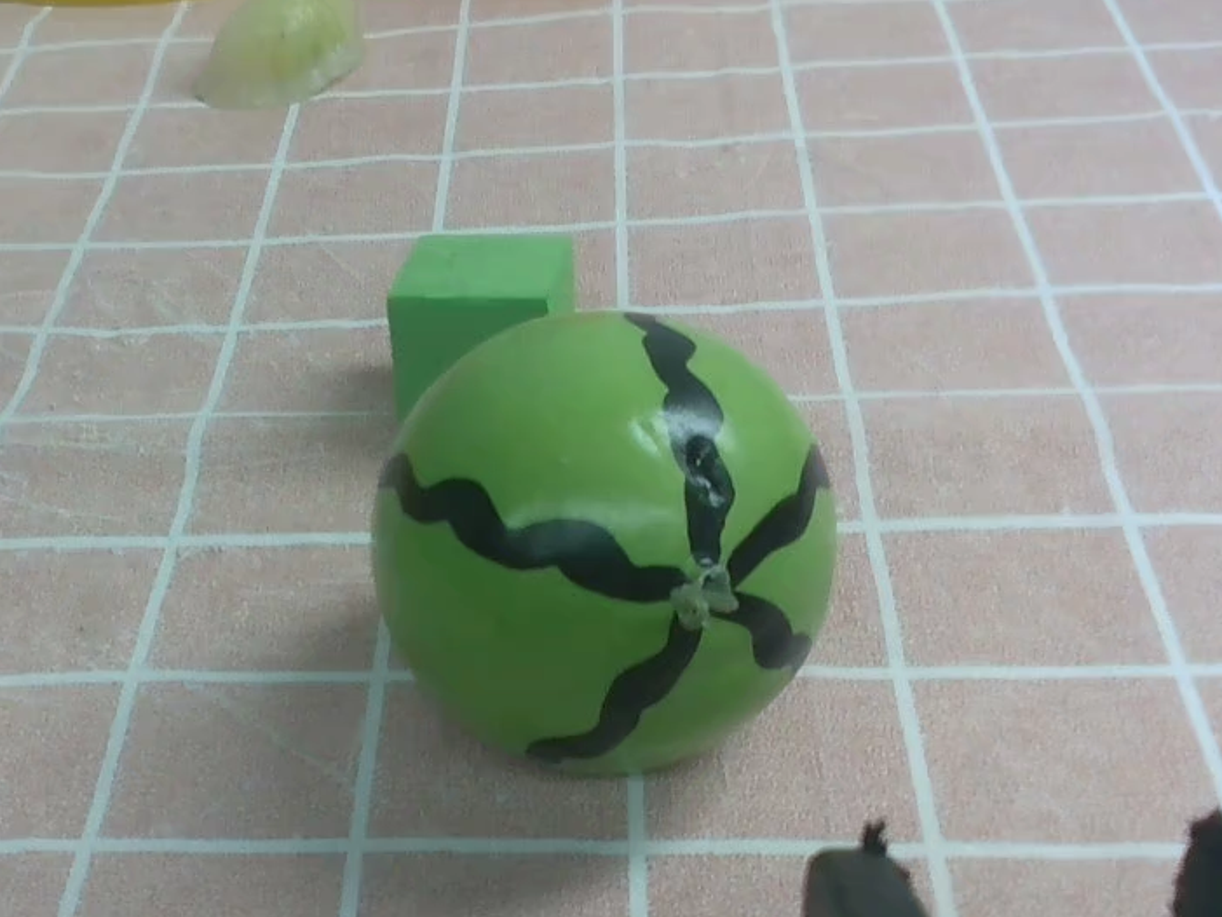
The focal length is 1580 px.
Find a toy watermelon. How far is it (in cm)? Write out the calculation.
Pixel: (605, 490)
Endpoints: (373, 543), (835, 543)
Apparent size = 835 - 373 = 462 px
Physical size ~ 7.4 cm
Depth = focal length * physical size / apparent size = 1580 * 7.4 / 462 = 25.3 cm
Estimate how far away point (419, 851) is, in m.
0.275
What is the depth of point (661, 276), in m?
0.396
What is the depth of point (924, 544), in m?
0.316
